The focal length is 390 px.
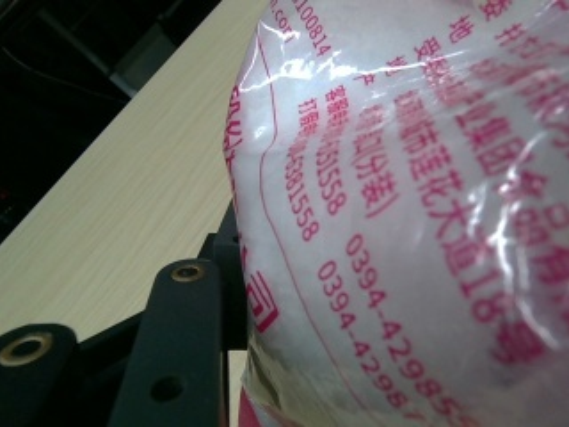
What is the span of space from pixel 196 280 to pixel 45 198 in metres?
0.470

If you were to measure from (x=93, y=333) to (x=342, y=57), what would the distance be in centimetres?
27.1

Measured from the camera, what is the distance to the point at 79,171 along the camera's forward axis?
17.90 inches

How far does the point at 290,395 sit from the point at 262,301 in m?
0.021

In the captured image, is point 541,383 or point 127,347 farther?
point 127,347

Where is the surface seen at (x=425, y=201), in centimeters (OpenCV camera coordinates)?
(1.9, -0.2, 5.1)

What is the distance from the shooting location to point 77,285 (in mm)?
319

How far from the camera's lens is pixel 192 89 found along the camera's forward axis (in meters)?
0.396

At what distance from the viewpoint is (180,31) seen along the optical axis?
1171 millimetres

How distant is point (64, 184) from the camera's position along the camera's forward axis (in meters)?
0.460

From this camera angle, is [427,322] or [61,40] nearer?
[427,322]

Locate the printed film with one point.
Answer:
(463, 221)

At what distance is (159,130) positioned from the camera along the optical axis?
0.389 m

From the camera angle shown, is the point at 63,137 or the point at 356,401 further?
the point at 63,137

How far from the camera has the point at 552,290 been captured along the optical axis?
0.041 meters

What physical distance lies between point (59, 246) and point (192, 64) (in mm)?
234

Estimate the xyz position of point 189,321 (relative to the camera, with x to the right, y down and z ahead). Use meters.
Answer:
(-0.017, 0.019, 0.070)

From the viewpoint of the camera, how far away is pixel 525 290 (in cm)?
4.2
